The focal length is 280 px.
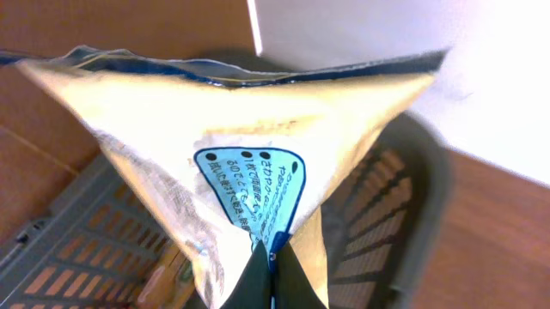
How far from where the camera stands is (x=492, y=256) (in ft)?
1.513

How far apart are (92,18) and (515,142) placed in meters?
0.648

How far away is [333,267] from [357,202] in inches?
4.18

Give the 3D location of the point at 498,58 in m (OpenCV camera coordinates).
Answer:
(0.309, -0.134, 0.384)

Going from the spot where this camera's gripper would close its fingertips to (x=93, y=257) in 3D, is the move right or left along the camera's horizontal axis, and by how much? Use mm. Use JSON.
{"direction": "left", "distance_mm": 200}

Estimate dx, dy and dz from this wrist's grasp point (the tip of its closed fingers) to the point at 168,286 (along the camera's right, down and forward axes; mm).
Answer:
(-150, 150, 293)

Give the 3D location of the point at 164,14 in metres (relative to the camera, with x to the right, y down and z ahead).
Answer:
(-0.152, -0.191, 0.374)

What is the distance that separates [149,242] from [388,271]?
1.018 ft

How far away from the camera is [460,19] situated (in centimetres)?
37.0

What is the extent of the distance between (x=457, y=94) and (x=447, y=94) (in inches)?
0.61

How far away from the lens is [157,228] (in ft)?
1.256

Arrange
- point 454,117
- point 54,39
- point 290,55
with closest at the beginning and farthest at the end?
point 54,39 → point 454,117 → point 290,55

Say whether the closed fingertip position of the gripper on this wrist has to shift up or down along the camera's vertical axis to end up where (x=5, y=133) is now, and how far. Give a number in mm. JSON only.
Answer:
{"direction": "up", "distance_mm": 55}

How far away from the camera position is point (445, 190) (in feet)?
0.745

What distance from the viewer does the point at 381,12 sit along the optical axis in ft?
1.377

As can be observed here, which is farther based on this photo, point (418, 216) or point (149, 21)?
point (149, 21)

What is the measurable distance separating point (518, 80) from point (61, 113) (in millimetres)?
594

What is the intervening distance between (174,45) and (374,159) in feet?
1.060

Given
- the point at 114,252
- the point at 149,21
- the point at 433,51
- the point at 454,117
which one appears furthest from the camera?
the point at 454,117

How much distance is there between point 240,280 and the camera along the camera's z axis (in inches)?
2.67

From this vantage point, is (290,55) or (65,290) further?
(290,55)

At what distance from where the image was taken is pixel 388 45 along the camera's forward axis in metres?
0.456

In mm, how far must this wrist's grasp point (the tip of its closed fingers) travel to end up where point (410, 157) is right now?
210

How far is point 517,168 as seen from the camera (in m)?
0.517

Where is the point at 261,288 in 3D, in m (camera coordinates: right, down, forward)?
(-0.004, 0.031, 0.065)

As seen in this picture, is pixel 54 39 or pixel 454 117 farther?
pixel 454 117

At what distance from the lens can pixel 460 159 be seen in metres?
0.547
